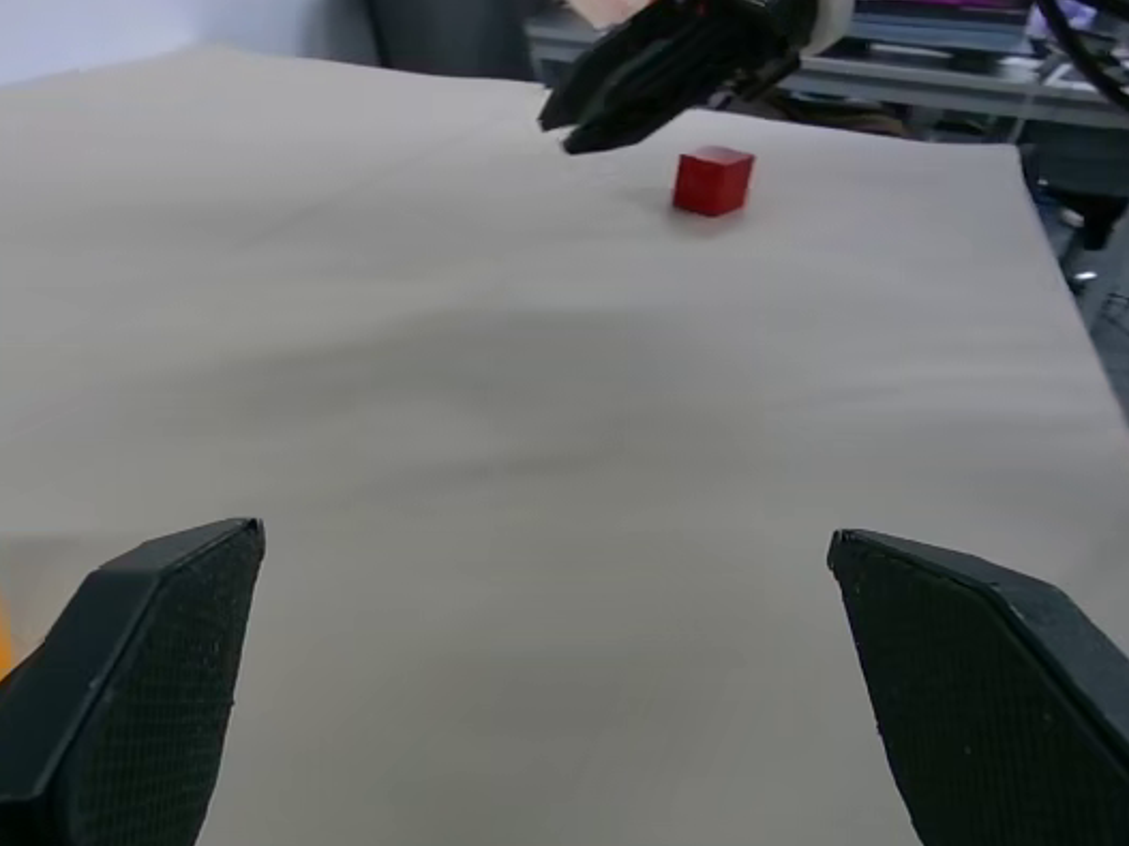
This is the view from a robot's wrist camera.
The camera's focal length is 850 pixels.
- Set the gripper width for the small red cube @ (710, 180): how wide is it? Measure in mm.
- around 45 mm
